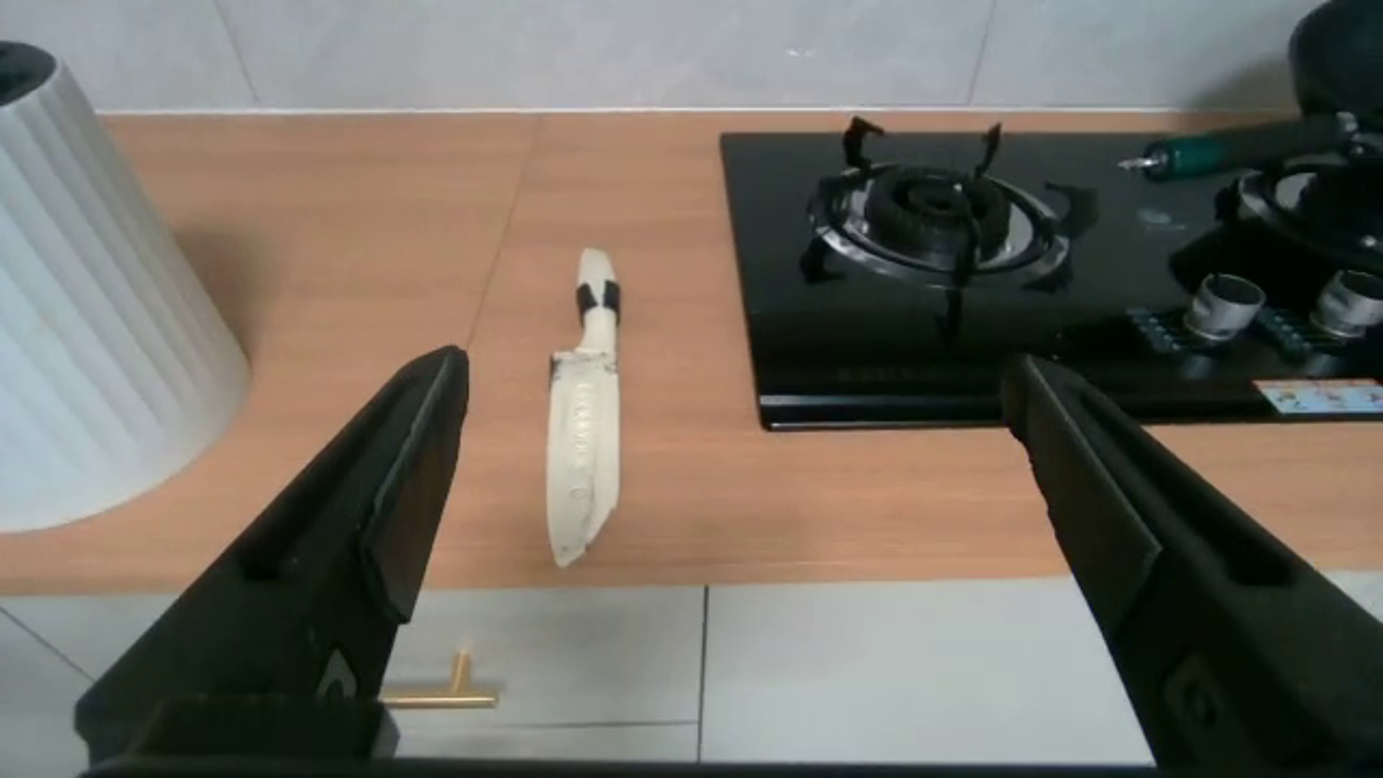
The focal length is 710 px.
The estimated width of the knife is 4.1 cm.
The depth of the knife is 41.6 cm.
